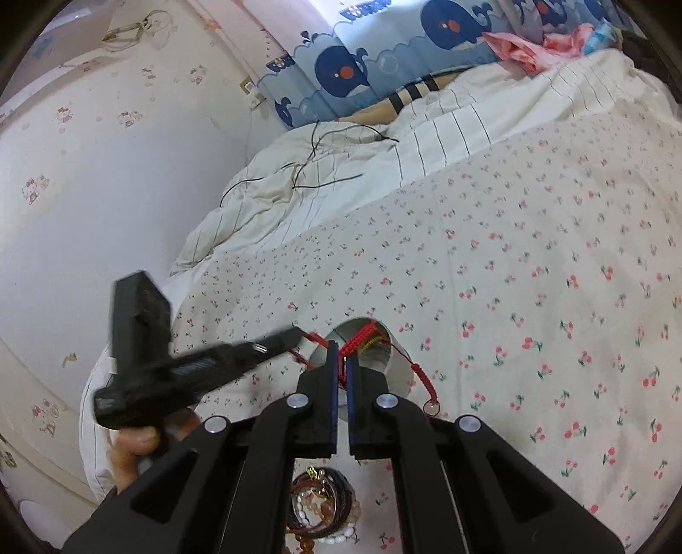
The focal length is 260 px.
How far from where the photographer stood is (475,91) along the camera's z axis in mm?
546

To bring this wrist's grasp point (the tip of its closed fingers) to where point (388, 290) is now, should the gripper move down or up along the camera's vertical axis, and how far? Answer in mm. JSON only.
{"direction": "up", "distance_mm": 31}

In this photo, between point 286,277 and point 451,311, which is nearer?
point 451,311

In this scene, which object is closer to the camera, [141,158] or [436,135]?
[436,135]

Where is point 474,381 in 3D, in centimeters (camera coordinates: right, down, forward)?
(10.8, 7.8, 18.5)

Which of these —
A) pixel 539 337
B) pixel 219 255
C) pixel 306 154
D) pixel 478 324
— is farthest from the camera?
pixel 306 154

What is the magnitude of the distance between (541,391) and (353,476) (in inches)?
6.91

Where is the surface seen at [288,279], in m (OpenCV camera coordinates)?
(-0.102, -0.014, 0.495)

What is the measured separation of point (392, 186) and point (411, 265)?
0.28 m

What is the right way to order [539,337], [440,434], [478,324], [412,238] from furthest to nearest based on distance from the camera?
[412,238] > [478,324] > [539,337] > [440,434]

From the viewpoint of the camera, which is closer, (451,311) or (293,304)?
(451,311)

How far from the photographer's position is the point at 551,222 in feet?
0.71

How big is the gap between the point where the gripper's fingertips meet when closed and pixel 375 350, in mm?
153

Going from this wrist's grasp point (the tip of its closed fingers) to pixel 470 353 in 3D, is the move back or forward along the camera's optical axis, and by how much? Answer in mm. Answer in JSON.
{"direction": "forward", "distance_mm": 75}

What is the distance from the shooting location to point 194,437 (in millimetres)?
57

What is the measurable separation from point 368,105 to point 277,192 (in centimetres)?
49.9

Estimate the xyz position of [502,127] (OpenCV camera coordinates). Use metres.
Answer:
(0.336, -0.334, 0.399)

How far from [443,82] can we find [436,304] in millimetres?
866

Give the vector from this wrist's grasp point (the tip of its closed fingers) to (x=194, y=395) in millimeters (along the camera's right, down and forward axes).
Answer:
(-93, 31, 6)

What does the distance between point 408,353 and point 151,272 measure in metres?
0.87

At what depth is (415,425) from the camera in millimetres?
66

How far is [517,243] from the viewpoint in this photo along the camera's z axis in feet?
0.79

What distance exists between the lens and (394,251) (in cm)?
37.9

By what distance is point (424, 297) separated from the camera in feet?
0.93

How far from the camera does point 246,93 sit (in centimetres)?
88.6

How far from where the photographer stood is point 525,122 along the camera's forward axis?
0.36 metres

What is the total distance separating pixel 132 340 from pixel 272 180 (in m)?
0.80
